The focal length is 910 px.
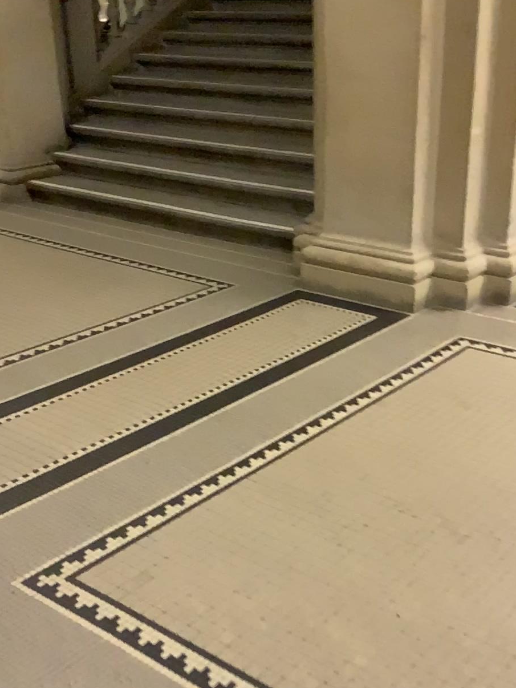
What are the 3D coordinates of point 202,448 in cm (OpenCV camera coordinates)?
(-20, 36, 317)

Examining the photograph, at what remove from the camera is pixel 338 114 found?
4586 mm

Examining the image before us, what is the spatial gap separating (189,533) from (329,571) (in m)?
0.46

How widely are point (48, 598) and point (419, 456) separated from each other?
1.32 m

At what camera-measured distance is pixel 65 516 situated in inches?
109

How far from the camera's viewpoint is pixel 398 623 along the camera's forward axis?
2.24 m

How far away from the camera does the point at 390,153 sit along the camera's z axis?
14.5ft

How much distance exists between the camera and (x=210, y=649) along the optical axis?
2184 mm

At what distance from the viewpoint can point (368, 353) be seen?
3957mm

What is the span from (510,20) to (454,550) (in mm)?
2753

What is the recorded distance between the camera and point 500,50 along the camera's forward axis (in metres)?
4.27

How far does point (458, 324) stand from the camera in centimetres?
429

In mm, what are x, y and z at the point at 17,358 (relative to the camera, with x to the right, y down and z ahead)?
(-1051, 66, 4049)

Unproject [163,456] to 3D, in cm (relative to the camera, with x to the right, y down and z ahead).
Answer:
(-32, 39, 313)

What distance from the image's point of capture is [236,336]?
13.8 feet

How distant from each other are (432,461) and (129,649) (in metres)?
1.27

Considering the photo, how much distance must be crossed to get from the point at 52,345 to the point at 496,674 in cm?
272
